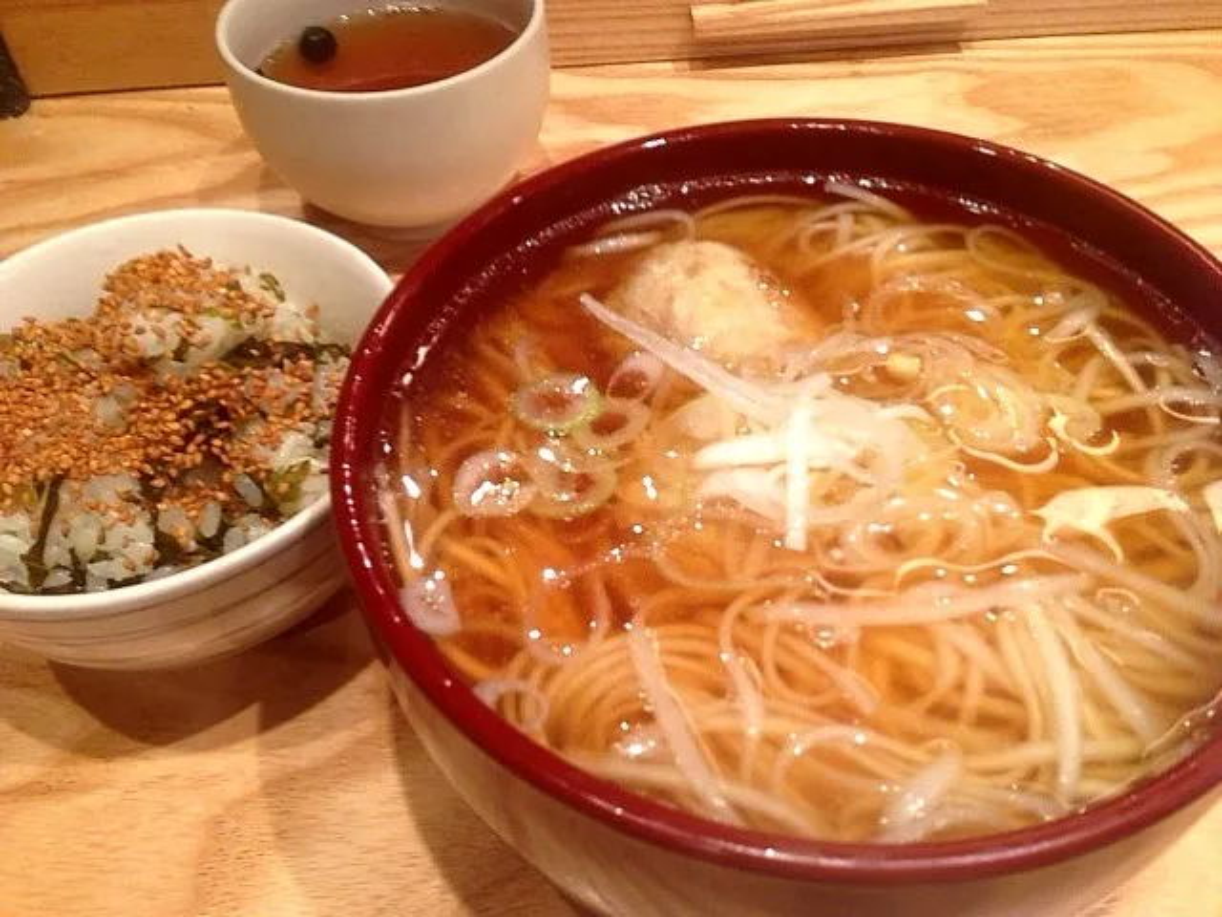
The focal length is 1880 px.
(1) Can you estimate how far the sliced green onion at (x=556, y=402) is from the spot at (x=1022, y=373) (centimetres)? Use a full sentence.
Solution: The distance from the spot at (x=1022, y=373) to the sliced green onion at (x=556, y=402) is 10.8 cm.
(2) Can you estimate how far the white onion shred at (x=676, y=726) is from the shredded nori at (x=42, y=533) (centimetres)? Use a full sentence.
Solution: The distance from the shredded nori at (x=42, y=533) to the white onion shred at (x=676, y=726) is 16.1 cm.
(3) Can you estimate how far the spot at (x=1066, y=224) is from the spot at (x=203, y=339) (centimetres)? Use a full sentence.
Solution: The distance from the spot at (x=203, y=339) to the spot at (x=1066, y=224) is 20.8 cm.
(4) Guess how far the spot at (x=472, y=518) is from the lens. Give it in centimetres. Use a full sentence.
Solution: The spot at (x=472, y=518) sits 40.9 cm from the camera.
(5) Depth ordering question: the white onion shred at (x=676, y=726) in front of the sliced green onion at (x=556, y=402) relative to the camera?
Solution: Yes.
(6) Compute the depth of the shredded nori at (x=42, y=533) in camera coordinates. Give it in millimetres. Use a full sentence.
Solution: The distance from the camera to the shredded nori at (x=42, y=533) is 433 mm.
